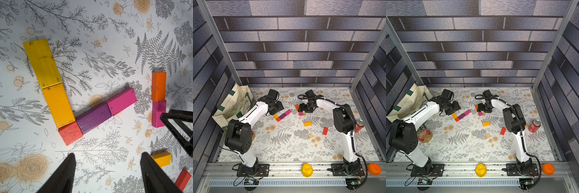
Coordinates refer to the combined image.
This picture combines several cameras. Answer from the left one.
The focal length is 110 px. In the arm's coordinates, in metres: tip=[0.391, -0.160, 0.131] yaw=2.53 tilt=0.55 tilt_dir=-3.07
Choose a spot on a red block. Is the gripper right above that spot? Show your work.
Red block: pixel (70, 133)
Where the gripper would land: (81, 120)
Gap right in the picture ≈ -0.020 m
Gap up in the picture ≈ -0.017 m
Picture right, in the arm's axes = (cos(yaw), sin(yaw)) = (cos(2.53), sin(2.53)) = (-0.819, 0.574)
Picture up, in the arm's axes = (-sin(yaw), cos(yaw)) = (-0.574, -0.819)
Move = gap right × picture right + gap up × picture up = -0.020 × (-0.819, 0.574) + (-0.017) × (-0.574, -0.819) = (0.026, 0.002) m
Goal = tip + move = (0.391, -0.160) + (0.026, 0.002) = (0.417, -0.158) m
Distance to move = √(0.026² + 0.002²) = 0.026 m
Lined up (within 0.02 m)? 0.026 ≥ 0.02, so no
